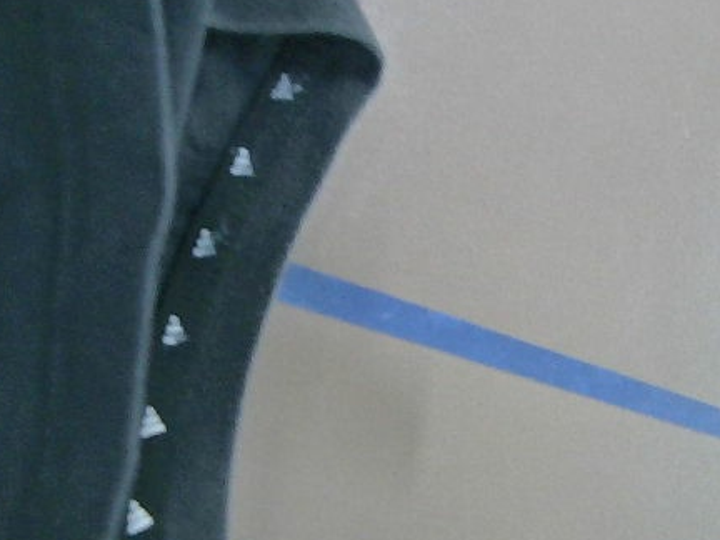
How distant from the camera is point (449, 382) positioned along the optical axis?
204 millimetres

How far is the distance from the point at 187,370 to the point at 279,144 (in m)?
0.056

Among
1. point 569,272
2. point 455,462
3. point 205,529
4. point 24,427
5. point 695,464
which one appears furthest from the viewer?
point 695,464

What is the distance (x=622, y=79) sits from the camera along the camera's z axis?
9.45 inches

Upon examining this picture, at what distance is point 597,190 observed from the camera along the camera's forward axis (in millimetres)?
233

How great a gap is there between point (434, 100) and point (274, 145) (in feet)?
0.165

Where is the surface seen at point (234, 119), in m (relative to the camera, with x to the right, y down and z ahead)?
(-0.028, -0.034, 0.178)

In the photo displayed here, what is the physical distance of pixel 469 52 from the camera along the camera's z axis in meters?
0.212

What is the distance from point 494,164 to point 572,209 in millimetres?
31

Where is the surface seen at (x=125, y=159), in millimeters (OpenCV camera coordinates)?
(-44, -21, 149)

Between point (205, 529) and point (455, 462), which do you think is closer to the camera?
point (205, 529)

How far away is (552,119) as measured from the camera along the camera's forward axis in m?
0.225

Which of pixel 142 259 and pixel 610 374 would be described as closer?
pixel 142 259

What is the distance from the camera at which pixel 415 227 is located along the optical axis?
20.2 cm

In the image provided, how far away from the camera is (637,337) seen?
0.781 feet

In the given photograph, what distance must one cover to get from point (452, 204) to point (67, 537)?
12.2 centimetres

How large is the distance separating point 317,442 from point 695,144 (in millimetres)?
165

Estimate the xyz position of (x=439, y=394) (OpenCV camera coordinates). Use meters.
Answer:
(0.021, 0.033, 0.202)

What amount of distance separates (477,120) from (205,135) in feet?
0.255

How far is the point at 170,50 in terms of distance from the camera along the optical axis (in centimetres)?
15.5

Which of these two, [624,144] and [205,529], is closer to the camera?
[205,529]

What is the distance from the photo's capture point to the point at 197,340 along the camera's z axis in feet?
0.553

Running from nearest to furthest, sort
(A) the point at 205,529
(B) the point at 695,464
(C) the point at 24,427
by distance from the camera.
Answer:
1. (C) the point at 24,427
2. (A) the point at 205,529
3. (B) the point at 695,464
